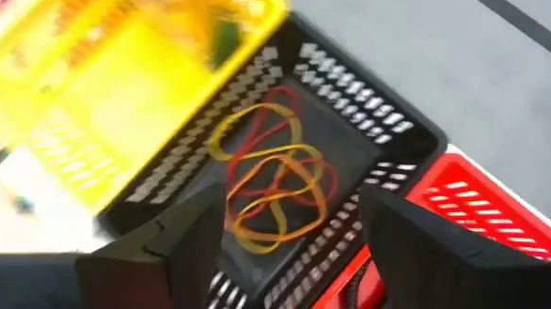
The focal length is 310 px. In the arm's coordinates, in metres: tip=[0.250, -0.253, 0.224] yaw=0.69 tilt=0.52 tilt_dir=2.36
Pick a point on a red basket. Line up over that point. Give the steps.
Red basket: pixel (456, 192)
Where the gripper would land: (293, 192)
Offset right in the picture ≈ 0.089 m
Offset up in the picture ≈ 0.001 m
Picture right, in the arm's axes = (cos(yaw), sin(yaw)) = (cos(0.69), sin(0.69)) = (0.771, 0.637)
Picture up, in the arm's axes = (-sin(yaw), cos(yaw)) = (-0.637, 0.771)
Move = offset right × picture right + offset up × picture up = 0.089 × (0.771, 0.637) + 0.001 × (-0.637, 0.771) = (0.068, 0.057) m
Goal = tip + move = (0.250, -0.253) + (0.068, 0.057) = (0.318, -0.196) m
Distance to move = √(0.068² + 0.057²) = 0.089 m
Lined up to begin with (within 0.02 m)? 0.089 ≥ 0.02, so no
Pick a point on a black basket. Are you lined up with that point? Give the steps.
Black basket: pixel (297, 54)
Where the gripper would land: (293, 192)
Offset right in the picture ≈ 0.002 m
Offset up in the picture ≈ 0.083 m
Picture right, in the arm's axes = (cos(yaw), sin(yaw)) = (cos(0.69), sin(0.69)) = (0.771, 0.637)
Picture up, in the arm's axes = (-sin(yaw), cos(yaw)) = (-0.637, 0.771)
Move = offset right × picture right + offset up × picture up = 0.002 × (0.771, 0.637) + 0.083 × (-0.637, 0.771) = (-0.051, 0.065) m
Goal = tip + move = (0.250, -0.253) + (-0.051, 0.065) = (0.199, -0.188) m
Distance to move = √((-0.051)² + 0.065²) = 0.083 m
Lined up (within 0.02 m)? 0.083 ≥ 0.02, so no
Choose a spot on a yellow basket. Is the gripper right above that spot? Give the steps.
Yellow basket: pixel (95, 80)
Where the gripper would land: (293, 192)
Offset right in the picture ≈ -0.140 m
Offset up in the picture ≈ 0.077 m
Picture right, in the arm's axes = (cos(yaw), sin(yaw)) = (cos(0.69), sin(0.69)) = (0.771, 0.637)
Picture up, in the arm's axes = (-sin(yaw), cos(yaw)) = (-0.637, 0.771)
Move = offset right × picture right + offset up × picture up = -0.140 × (0.771, 0.637) + 0.077 × (-0.637, 0.771) = (-0.157, -0.030) m
Goal = tip + move = (0.250, -0.253) + (-0.157, -0.030) = (0.093, -0.283) m
Distance to move = √((-0.157)² + (-0.030)²) = 0.160 m
Lined up (within 0.02 m)? 0.160 ≥ 0.02, so no
